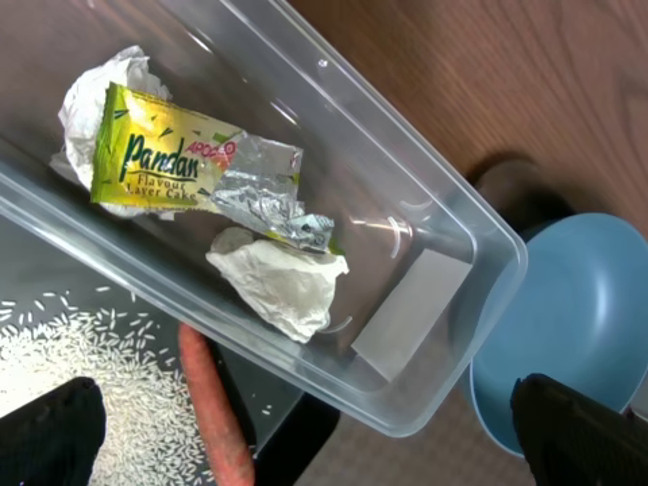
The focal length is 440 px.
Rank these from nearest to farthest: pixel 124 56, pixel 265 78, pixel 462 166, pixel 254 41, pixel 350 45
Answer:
pixel 124 56 → pixel 254 41 → pixel 265 78 → pixel 350 45 → pixel 462 166

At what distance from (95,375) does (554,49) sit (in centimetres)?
41.9

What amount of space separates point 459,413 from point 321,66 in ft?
1.046

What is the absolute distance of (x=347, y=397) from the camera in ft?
0.759

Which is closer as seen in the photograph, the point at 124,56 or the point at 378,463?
the point at 124,56

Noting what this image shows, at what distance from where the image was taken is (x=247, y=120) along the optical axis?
0.278 m

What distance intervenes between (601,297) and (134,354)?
0.397 meters

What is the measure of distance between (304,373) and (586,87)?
34.7 centimetres

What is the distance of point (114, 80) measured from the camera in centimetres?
21.1

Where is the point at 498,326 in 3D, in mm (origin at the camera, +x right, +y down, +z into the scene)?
(149, 71, 381)

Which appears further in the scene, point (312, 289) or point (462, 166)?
point (462, 166)

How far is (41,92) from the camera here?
23.3 centimetres

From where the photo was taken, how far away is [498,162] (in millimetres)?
360

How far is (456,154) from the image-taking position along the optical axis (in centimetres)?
34.3

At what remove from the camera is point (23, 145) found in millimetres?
234

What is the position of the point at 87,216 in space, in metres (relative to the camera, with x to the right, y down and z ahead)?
(-0.132, -0.015, 0.238)

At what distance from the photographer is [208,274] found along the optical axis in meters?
0.277

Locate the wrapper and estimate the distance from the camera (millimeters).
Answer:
(174,155), 224 millimeters

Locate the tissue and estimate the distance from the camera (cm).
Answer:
(276, 277), 26.1 cm
